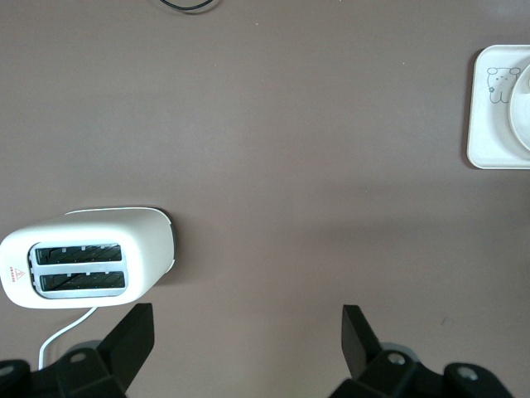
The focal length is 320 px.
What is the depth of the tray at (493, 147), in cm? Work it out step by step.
True span ≈ 22.3 cm
Opposite edges: (498, 45), (498, 168)
Apparent span = 168 − 45 = 123 px
Depth = focal length × true span / apparent span = 320 × 22.3 / 123 = 58.0 cm
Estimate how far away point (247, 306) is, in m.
0.648
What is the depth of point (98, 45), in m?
0.582
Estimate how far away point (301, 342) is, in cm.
65.8
